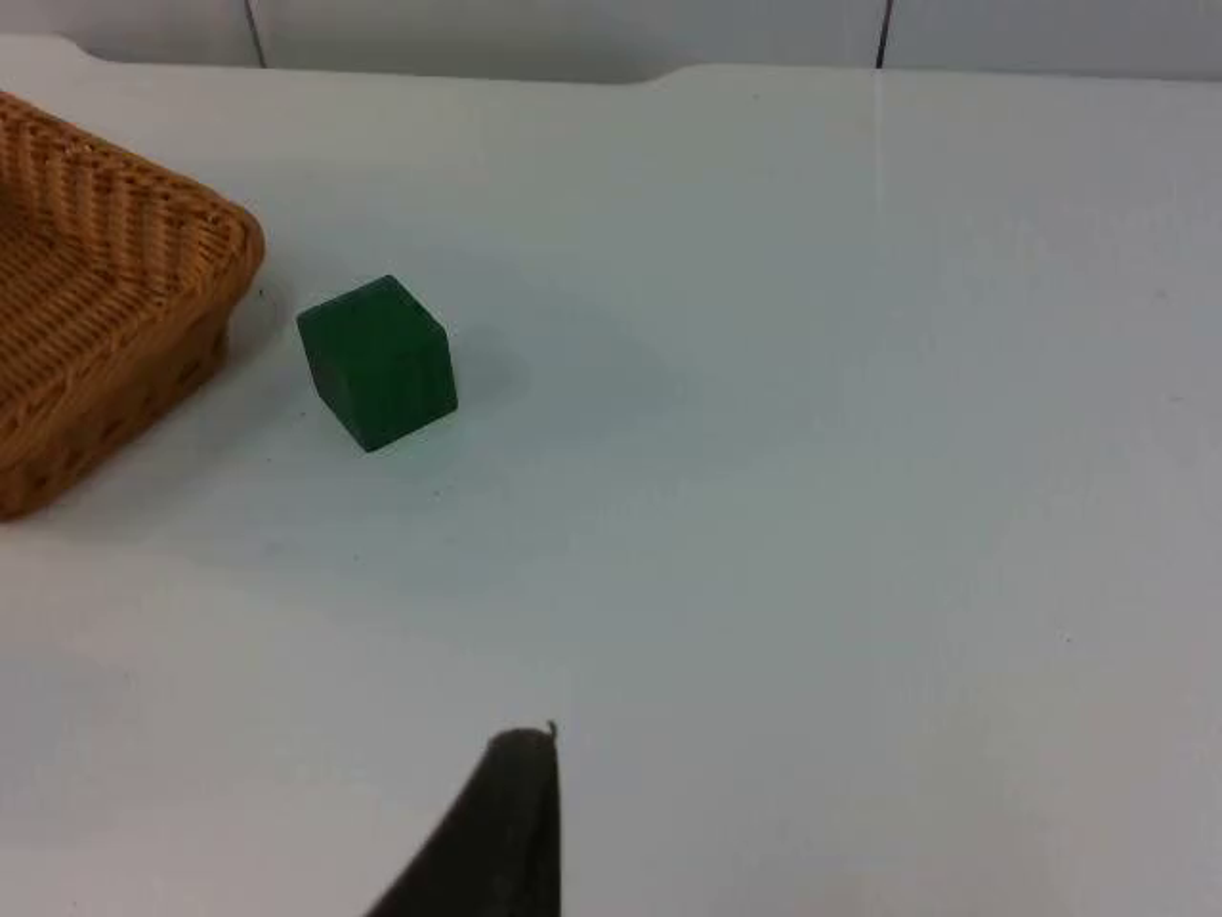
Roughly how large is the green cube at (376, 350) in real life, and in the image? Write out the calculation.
Physical size: about 6.7 cm
Opposite edges: (351, 293), (411, 431)
Apparent size = sqrt((411 - 351)^2 + (431 - 293)^2) = 150 px
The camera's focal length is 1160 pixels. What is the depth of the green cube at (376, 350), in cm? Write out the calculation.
Distance = focal length * physical size / apparent size = 1160 * 6.7 / 150 = 51.8 cm
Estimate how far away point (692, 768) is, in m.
0.425
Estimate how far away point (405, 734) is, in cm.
43.6
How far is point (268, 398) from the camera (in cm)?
55.2
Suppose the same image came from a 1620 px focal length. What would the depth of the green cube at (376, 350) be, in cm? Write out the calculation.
Distance = focal length * physical size / apparent size = 1620 * 6.7 / 150 = 72.4 cm
